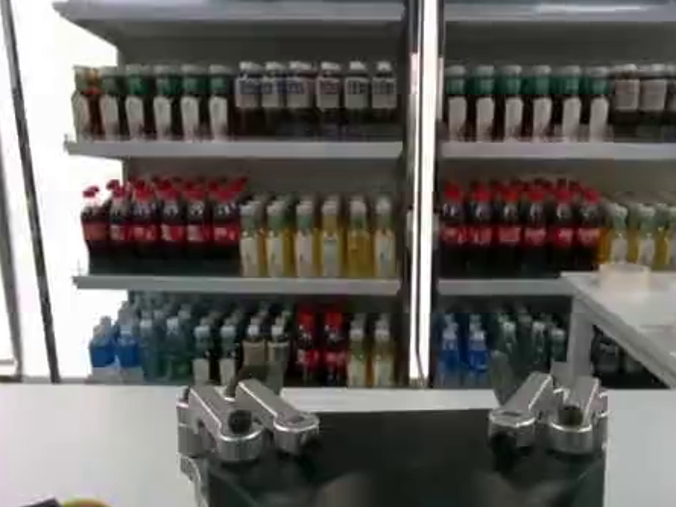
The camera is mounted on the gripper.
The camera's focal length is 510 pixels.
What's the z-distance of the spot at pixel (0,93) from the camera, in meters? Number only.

1.99

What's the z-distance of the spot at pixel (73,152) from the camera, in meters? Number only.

1.38

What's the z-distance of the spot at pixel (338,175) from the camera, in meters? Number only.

1.66

